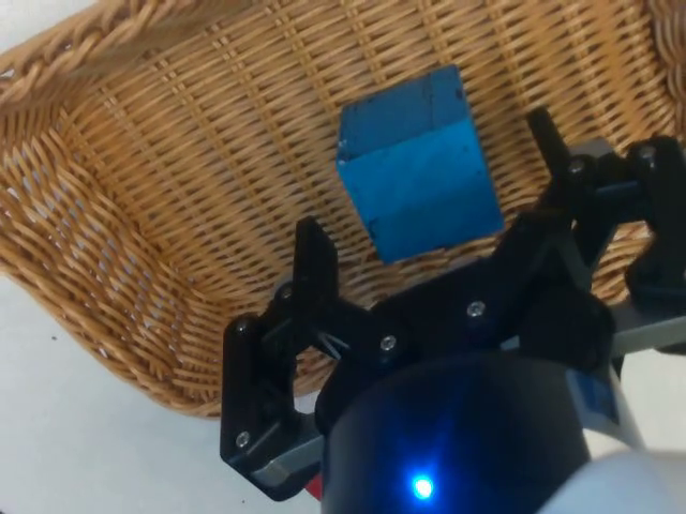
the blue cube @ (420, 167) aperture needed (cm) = 4.9
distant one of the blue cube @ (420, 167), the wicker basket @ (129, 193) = wicker basket
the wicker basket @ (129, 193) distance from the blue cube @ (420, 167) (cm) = 14.5
